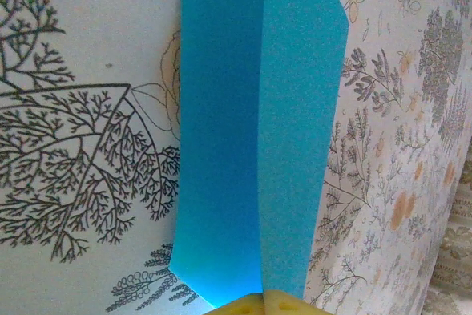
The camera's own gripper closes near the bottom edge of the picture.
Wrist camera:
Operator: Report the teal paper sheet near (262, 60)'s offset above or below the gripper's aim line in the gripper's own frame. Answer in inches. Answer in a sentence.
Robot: For the arm to point straight at the teal paper sheet near (262, 60), its up/down shift in the end effector's frame is 2.6 in up.
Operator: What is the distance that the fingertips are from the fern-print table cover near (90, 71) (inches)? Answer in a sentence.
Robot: The fern-print table cover near (90, 71) lies roughly 3.1 in from the fingertips.
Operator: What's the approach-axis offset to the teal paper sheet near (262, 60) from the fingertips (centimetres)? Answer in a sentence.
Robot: To be level with the teal paper sheet near (262, 60), the gripper must still advance 2.1 cm.
